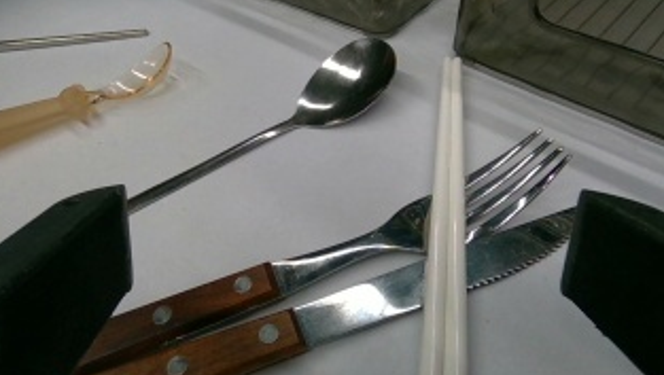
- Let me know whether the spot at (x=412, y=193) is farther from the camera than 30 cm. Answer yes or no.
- No
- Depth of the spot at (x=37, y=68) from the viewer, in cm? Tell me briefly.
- The distance from the camera to the spot at (x=37, y=68) is 25.5 cm.
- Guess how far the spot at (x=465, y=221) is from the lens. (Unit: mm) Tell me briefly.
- The camera sees the spot at (x=465, y=221) at a depth of 160 mm.
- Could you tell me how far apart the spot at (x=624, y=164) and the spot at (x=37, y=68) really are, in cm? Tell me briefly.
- The spot at (x=37, y=68) lies at a distance from the spot at (x=624, y=164) of about 29.7 cm.
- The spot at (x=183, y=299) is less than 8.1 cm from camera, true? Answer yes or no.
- No
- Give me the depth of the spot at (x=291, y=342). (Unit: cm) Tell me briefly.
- The distance from the camera to the spot at (x=291, y=342) is 13.4 cm.
